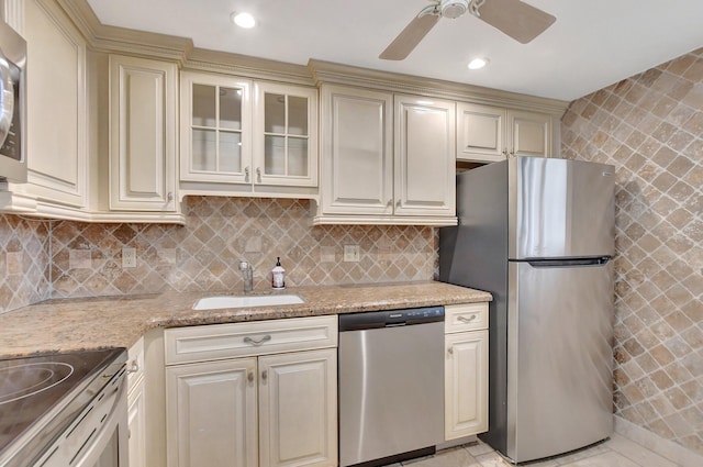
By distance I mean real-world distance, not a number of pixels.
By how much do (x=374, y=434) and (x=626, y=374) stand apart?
1.68 meters

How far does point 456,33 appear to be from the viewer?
5.40 ft

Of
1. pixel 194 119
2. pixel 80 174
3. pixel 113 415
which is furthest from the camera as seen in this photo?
pixel 194 119

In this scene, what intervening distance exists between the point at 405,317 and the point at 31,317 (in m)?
1.69

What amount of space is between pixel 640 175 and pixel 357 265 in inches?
73.4

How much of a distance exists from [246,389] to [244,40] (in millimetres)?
1732

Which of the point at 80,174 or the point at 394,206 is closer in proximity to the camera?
the point at 80,174

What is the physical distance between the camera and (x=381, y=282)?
2389mm

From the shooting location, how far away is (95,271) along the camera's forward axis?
6.09ft

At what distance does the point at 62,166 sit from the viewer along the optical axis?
1342 millimetres

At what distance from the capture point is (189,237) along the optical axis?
201cm

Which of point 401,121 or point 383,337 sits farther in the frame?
point 401,121

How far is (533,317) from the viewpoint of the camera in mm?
1827

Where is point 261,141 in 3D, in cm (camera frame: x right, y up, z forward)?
(-51, 52, 187)

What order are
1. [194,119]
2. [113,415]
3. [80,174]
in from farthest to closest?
[194,119], [80,174], [113,415]

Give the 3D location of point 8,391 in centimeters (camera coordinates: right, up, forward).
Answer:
(-79, -37, 76)

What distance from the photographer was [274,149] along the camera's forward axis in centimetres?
194

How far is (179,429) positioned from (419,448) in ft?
4.04

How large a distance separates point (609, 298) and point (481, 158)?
1.17 m

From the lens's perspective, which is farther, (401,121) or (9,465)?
(401,121)

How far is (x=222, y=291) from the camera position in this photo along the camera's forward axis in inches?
79.9

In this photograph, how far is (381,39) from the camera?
1.70 metres

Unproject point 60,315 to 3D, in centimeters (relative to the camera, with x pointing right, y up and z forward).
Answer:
(-126, -36, 142)
